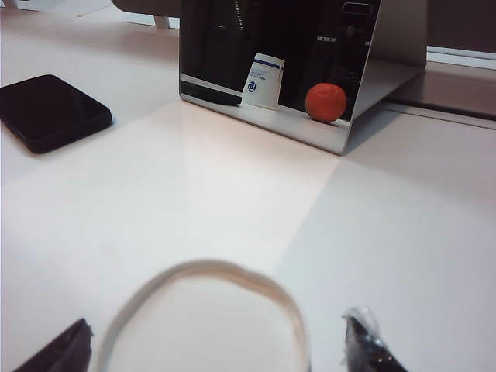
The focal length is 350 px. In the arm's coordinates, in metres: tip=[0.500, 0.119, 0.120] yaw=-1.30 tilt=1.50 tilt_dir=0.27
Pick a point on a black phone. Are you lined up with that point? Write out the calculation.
Black phone: at (48, 111)
Going straight down, the gripper lands: below the image
Offset right in the image ≈ -0.201 m
Offset up in the image ≈ 0.268 m
Image right, in the arm's axes = (cos(yaw), sin(yaw)) = (cos(-1.30), sin(-1.30)) = (0.267, -0.964)
Image up, in the arm's axes = (-sin(yaw), cos(yaw)) = (0.964, 0.267)
Move = offset right × image right + offset up × image up = -0.201 × (0.267, -0.964) + 0.268 × (0.964, 0.267) = (0.205, 0.265) m
Goal = tip + move = (0.500, 0.119) + (0.205, 0.265) = (0.705, 0.384) m
Length of the move = √(0.205² + 0.265²) = 0.335 m
Lined up (within 0.02 m)? 0.335 ≥ 0.02, so no
